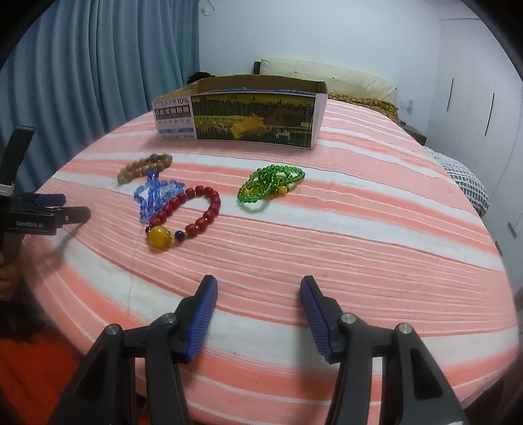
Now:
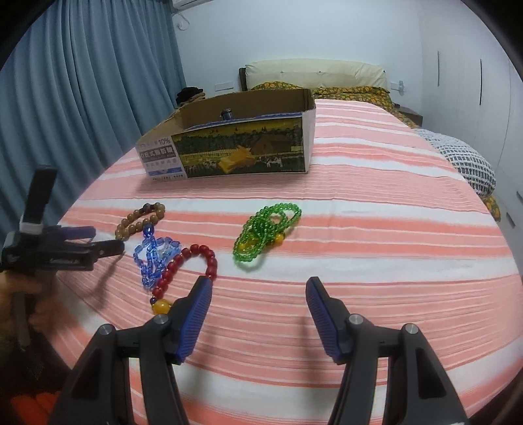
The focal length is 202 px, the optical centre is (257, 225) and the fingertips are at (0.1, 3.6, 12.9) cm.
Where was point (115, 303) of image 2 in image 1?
[107, 235]
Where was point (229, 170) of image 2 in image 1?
[240, 136]
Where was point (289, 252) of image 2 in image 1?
[291, 203]
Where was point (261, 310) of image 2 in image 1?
[261, 246]
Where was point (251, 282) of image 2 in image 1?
[253, 222]
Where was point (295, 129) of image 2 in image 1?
[307, 107]
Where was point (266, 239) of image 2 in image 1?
[271, 187]
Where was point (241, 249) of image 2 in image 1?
[245, 194]
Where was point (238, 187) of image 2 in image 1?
[246, 151]
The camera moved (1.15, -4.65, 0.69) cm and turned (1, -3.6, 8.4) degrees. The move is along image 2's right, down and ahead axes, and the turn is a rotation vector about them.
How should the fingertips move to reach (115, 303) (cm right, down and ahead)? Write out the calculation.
Same point in image 1: (107, 235)
Lens distortion: too large to triangulate
Estimated depth ≈ 15.4 cm
Right of the camera ≈ -14.3 cm
Down from the camera ≈ 7.9 cm
From the fingertips = (right, down, depth) - fingertips = (-14.3, 7.9, 15.4) - (0.1, 3.6, 12.9) = (-14.4, 4.3, 2.5) cm
If I closed now, would that point be between the fingertips? no
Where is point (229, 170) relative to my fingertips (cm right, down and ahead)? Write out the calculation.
Same point in image 1: (240, 136)
Lens distortion: too large to triangulate
Estimated depth ≈ 28.0 cm
Right of the camera ≈ -4.0 cm
Down from the camera ≈ -7.9 cm
From the fingertips = (right, down, depth) - fingertips = (-4.0, -7.9, 28.0) - (0.1, 3.6, 12.9) = (-4.1, -11.5, 15.1) cm
If I closed now, would that point be between the fingertips? no
